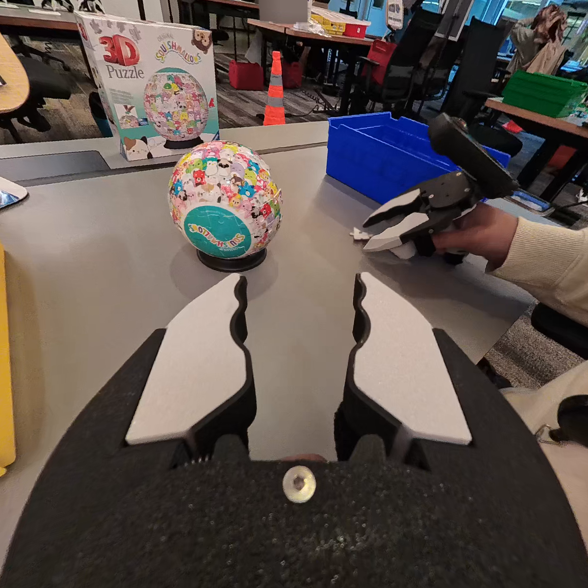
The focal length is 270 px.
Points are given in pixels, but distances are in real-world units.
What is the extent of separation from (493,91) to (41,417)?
4.095 m

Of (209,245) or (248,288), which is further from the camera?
(248,288)

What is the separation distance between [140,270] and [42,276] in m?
0.096

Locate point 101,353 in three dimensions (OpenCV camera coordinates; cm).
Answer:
(-17.3, 5.4, 25.2)

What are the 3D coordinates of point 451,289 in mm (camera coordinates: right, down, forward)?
(218, -7, 366)

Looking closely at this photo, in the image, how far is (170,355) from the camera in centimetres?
8.2

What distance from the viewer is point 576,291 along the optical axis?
0.962ft

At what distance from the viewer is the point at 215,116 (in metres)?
0.568

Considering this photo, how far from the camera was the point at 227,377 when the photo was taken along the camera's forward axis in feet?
0.244

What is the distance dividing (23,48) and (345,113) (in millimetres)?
3587

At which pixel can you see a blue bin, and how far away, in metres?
[393,154], 0.447 metres

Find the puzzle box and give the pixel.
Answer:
(151,91)

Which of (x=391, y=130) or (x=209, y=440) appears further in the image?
(x=391, y=130)

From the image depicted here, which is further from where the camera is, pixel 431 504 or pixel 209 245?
pixel 209 245

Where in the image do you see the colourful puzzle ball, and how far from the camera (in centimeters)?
(225, 199), 26.5 centimeters

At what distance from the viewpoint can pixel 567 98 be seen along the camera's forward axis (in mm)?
1161

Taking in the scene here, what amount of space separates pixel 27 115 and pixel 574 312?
2003 millimetres

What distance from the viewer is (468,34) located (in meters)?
1.591

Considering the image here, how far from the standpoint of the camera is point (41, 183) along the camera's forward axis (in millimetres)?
438

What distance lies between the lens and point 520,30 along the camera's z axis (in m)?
2.641
